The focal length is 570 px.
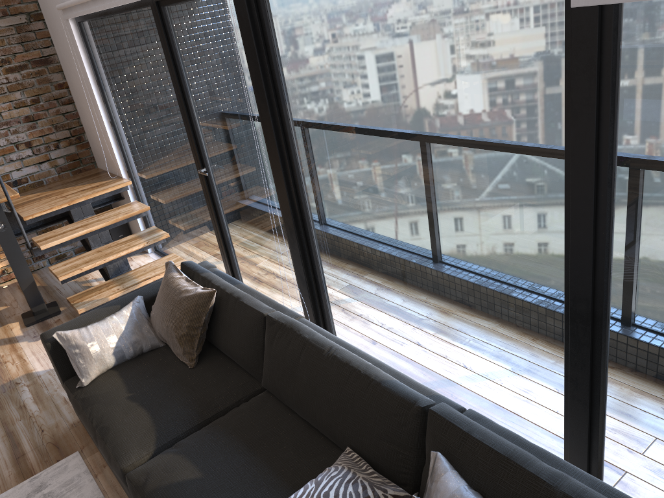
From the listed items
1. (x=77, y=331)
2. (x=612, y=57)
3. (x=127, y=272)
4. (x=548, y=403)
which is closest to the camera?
(x=612, y=57)

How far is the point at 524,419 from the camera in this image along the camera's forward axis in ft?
7.45

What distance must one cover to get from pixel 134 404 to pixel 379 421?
1.27 meters

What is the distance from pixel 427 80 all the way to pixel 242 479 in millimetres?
1569

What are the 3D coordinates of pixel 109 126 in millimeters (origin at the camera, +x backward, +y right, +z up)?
(-4847, -1872, 1105)

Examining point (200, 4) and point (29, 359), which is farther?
point (29, 359)

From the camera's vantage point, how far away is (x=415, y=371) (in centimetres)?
275

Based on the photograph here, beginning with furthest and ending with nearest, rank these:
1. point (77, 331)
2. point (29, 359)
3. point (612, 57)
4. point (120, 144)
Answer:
point (120, 144) → point (29, 359) → point (77, 331) → point (612, 57)

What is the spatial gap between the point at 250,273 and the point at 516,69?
2.51m

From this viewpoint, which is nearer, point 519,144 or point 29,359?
point 519,144

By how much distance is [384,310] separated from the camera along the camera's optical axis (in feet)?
9.01

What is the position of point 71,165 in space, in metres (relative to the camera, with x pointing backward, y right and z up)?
(-5.39, -2.44, 0.86)

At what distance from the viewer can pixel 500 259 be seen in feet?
6.67

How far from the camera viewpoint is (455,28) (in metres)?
1.80

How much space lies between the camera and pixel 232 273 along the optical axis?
13.3 ft

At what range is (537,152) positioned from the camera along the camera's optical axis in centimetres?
174

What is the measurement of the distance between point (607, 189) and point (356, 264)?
4.48 feet

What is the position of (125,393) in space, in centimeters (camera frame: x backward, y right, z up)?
(-272, -98, -64)

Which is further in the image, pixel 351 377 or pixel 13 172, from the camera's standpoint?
pixel 13 172

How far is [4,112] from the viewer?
195 inches

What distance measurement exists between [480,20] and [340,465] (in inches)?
58.6

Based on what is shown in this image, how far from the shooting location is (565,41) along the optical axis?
4.98 ft

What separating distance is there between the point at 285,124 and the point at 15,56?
136 inches
